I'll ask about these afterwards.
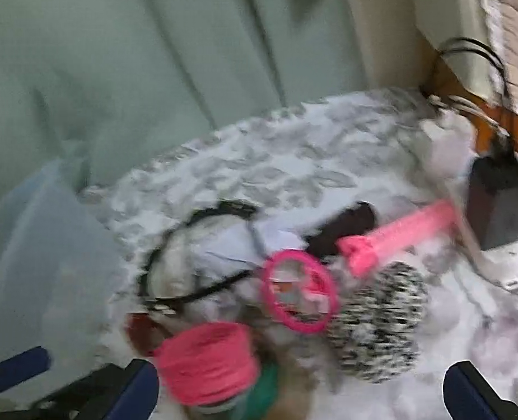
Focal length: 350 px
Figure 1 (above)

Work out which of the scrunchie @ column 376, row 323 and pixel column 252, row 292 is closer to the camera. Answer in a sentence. Between pixel column 252, row 292 and the scrunchie @ column 376, row 323, the nearer to the camera turns out to be the scrunchie @ column 376, row 323.
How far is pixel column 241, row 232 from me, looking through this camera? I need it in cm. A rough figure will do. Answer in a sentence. Looking through the camera, pixel column 241, row 232 is about 28cm away.
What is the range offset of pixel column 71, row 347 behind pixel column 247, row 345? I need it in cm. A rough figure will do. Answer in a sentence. The offset in depth of pixel column 71, row 347 relative to pixel column 247, row 345 is 13cm.
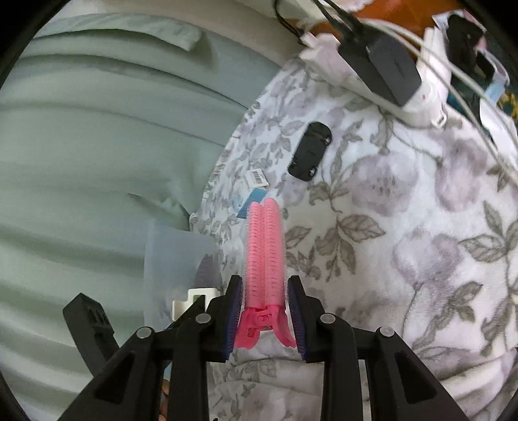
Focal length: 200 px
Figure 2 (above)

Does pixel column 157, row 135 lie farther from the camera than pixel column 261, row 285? yes
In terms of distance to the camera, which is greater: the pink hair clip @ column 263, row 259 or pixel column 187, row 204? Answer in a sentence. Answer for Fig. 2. Of the pink hair clip @ column 263, row 259 and pixel column 187, row 204, the camera is farther from pixel column 187, row 204.
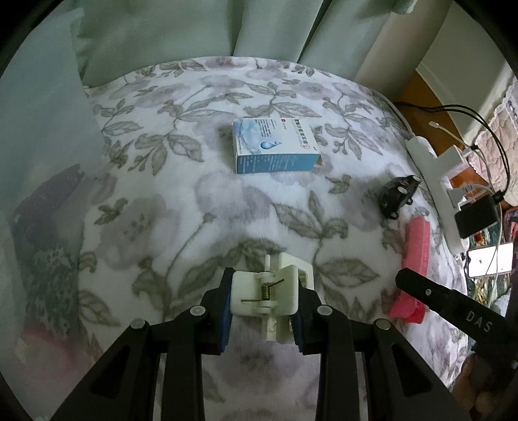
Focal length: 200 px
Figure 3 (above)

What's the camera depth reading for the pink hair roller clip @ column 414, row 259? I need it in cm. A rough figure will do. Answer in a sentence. The pink hair roller clip @ column 414, row 259 appears at a camera distance of 14cm.
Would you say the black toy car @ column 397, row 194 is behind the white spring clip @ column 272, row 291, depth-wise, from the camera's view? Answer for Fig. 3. yes
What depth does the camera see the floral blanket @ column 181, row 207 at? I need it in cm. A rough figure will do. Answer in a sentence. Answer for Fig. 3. The distance from the camera to the floral blanket @ column 181, row 207 is 15cm.
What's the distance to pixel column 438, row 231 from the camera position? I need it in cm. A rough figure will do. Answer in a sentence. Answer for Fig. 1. Measured from the camera, pixel column 438, row 231 is 27cm away.
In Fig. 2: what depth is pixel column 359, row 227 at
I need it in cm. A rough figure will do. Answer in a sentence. From where the picture was taken, pixel column 359, row 227 is about 17cm away.
